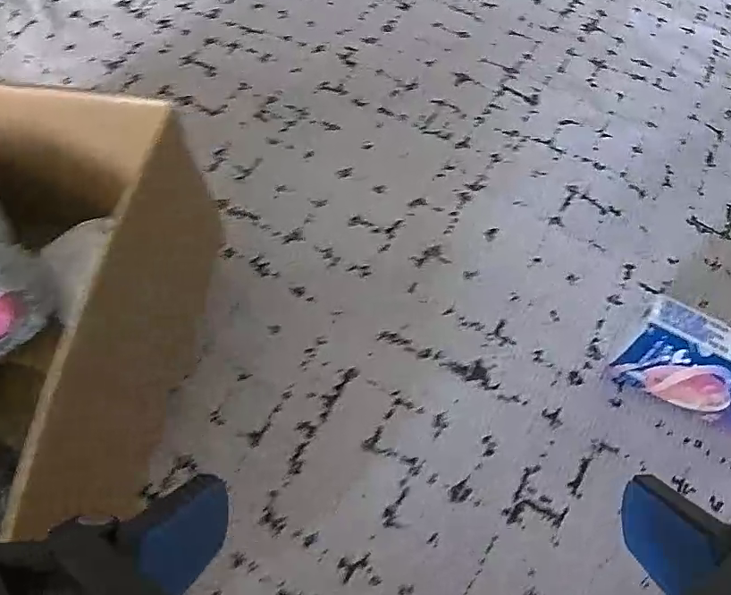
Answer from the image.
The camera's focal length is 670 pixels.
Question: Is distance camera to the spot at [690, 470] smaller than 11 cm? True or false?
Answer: false

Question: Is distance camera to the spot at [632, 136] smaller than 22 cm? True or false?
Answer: false

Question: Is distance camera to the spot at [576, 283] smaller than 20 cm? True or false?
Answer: false

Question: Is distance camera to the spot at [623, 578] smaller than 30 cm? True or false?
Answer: true

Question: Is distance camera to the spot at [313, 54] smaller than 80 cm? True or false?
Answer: true

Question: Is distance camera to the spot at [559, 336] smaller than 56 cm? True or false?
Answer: true

